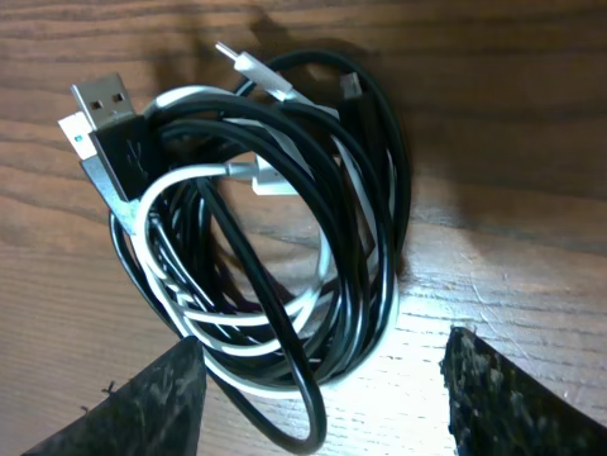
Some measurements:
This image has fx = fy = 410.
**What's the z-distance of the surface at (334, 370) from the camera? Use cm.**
The camera is 12.9 cm from the surface at (334, 370).

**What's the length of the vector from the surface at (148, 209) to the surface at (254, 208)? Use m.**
Somewhere around 0.037 m.

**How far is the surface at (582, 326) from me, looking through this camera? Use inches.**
Estimated at 4.6 in.

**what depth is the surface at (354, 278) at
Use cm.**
Depth: 11.3 cm.

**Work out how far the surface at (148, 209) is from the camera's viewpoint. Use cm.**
It's 12.0 cm away.

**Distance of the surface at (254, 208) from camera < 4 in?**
Nope.

